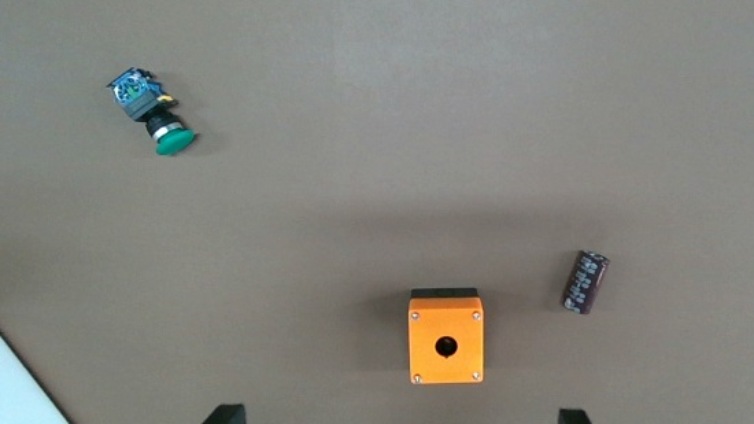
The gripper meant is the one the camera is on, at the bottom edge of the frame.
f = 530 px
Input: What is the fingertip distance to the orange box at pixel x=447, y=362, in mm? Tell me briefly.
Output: approx 363 millimetres
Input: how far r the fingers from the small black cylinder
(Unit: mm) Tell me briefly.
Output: I'd put it at 409 millimetres.
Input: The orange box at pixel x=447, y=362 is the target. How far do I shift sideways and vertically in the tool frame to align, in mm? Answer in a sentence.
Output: It's 19 millimetres to the right and 112 millimetres down in the gripper's frame.
